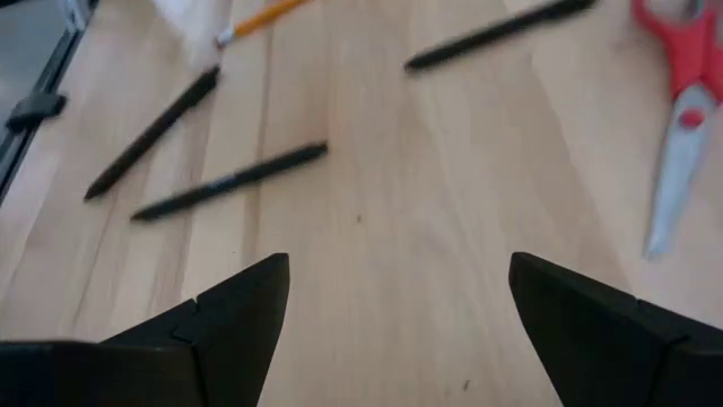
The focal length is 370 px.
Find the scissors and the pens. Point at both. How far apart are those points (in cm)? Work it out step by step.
Scissors: pixel (678, 113), depth ≈ 19.3 cm
Pens: pixel (232, 180), depth ≈ 24.0 cm
Gap across the image ≈ 25.6 cm
Depth gap = 24.0 − 19.3 = 4.7 cm
Total distance = √(gap across the image² + depth gap²) = √(25.6² + 4.7²) = 26.0 cm
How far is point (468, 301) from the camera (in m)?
0.178
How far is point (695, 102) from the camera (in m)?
0.193
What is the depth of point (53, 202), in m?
0.280
